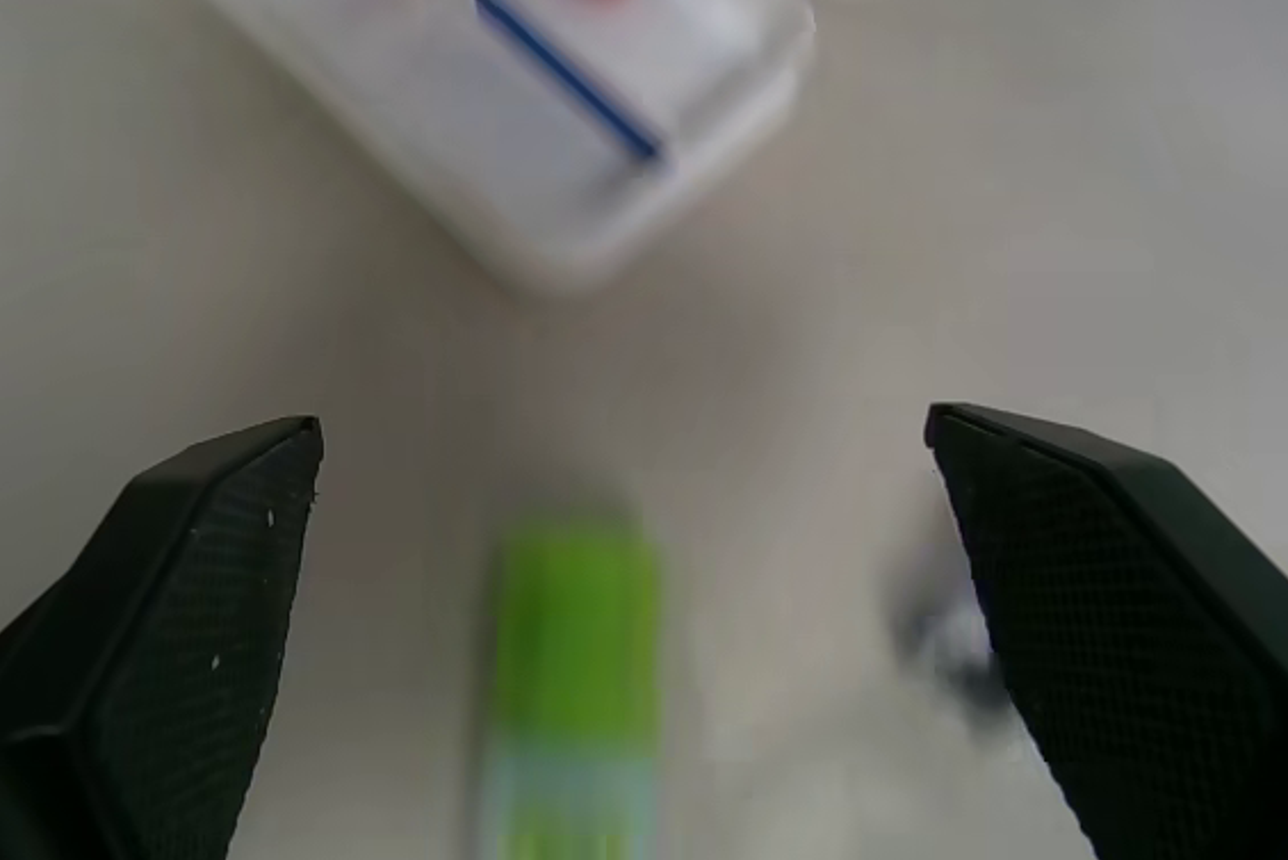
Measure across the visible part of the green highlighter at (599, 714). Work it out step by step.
Physical size: about 2.9 cm
Edge pixels: (485, 709), (661, 718)
Apparent size = sqrt((661 - 485)^2 + (718 - 709)^2) = 176 px
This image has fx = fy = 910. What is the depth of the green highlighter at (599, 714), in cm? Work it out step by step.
Distance = focal length * physical size / apparent size = 910 * 2.9 / 176 = 15.0 cm
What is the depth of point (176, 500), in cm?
7.1
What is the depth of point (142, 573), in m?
0.063
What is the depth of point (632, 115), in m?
0.189
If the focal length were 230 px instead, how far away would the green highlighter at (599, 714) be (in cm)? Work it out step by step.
Distance = focal length * physical size / apparent size = 230 * 2.9 / 176 = 3.8 cm
